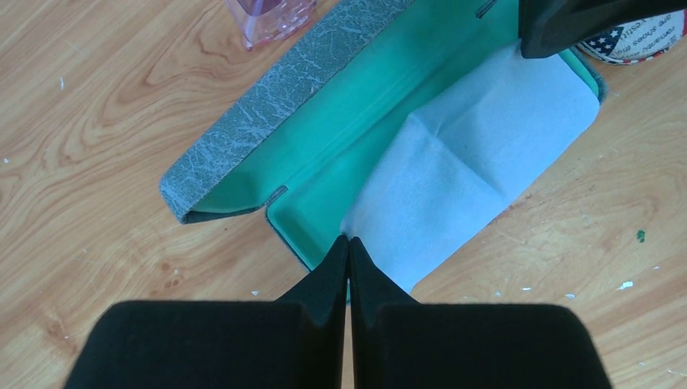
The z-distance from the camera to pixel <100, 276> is 9 inches.
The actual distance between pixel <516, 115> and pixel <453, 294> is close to 4 inches.
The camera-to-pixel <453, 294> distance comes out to 7 inches.
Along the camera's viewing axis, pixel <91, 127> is 8 inches out.
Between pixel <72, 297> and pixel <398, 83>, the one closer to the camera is pixel <398, 83>.
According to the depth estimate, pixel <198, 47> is 8 inches from the camera.
